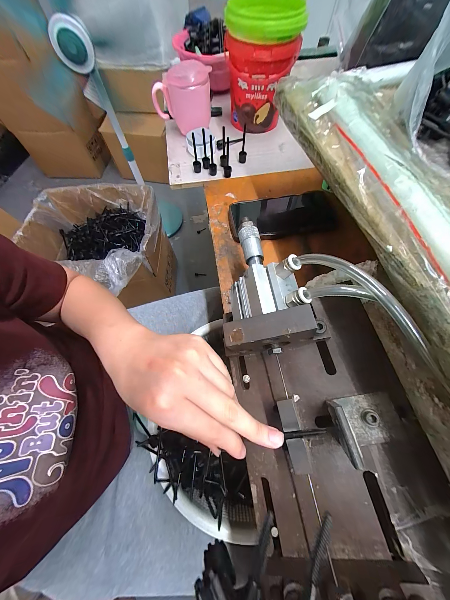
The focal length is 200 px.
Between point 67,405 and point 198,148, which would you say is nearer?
point 67,405

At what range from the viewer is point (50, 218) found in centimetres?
78.1

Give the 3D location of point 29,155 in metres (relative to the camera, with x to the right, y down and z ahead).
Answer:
(-1.452, -1.074, 1.473)

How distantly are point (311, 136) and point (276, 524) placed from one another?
0.358 m

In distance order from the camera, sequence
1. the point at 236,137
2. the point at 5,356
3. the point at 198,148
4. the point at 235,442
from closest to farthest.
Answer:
the point at 235,442, the point at 5,356, the point at 198,148, the point at 236,137

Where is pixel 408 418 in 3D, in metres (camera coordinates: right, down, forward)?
(0.148, 0.095, 0.160)

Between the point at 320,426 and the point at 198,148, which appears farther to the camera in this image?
the point at 198,148

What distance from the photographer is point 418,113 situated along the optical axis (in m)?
0.150

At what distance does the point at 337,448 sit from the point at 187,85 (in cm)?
57.2

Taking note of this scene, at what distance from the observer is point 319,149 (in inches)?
7.65

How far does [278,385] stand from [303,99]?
31.1cm

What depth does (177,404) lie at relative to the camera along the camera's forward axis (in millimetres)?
128

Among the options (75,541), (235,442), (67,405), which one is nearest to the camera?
(235,442)

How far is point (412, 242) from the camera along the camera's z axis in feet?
0.431

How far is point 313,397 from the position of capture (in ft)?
0.610

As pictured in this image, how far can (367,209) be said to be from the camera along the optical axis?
0.505ft

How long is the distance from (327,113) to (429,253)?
0.582 feet

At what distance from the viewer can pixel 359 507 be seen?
0.152m

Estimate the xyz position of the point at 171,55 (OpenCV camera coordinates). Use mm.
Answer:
(-260, -1181, 958)

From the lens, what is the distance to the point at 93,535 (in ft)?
0.854

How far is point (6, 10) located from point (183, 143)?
71.2 cm

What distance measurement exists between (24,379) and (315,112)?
0.401m

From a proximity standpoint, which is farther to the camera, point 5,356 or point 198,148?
point 198,148
